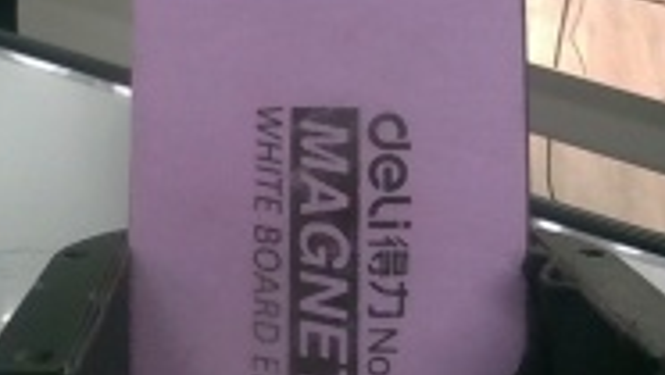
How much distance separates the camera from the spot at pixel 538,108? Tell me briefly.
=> The camera is separated from the spot at pixel 538,108 by 164.3cm.
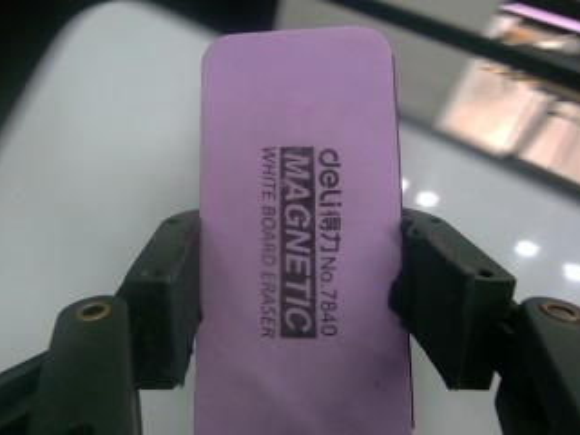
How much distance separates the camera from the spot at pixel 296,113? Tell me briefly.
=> The camera is separated from the spot at pixel 296,113 by 9.2cm.
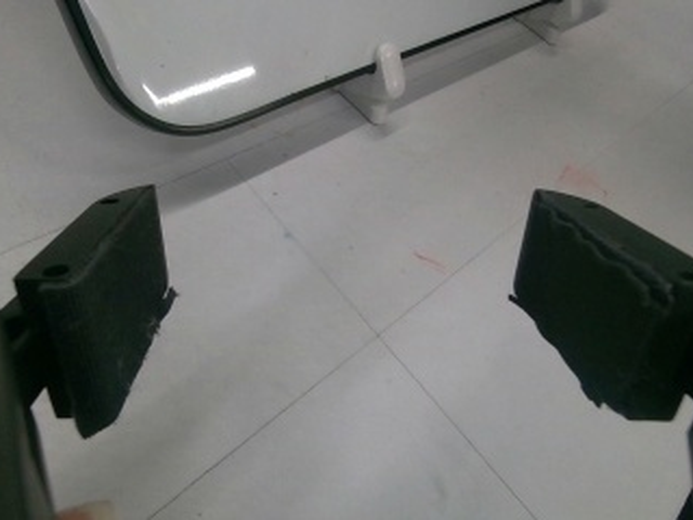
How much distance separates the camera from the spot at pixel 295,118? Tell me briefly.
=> The camera is separated from the spot at pixel 295,118 by 21.0cm.
